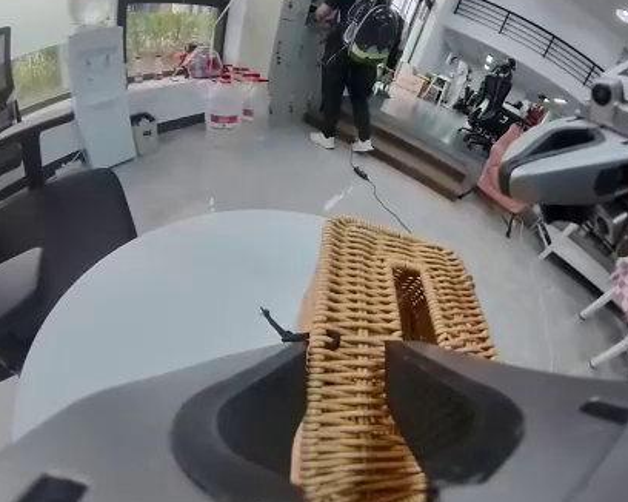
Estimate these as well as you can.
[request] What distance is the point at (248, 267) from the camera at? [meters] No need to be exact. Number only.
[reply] 0.25
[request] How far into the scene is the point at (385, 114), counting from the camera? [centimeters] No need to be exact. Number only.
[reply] 261
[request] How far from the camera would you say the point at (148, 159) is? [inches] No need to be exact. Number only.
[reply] 56
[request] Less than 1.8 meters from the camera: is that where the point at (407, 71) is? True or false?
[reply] false
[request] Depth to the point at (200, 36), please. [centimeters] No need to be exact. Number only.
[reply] 152
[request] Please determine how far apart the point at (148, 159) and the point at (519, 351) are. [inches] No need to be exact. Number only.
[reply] 105
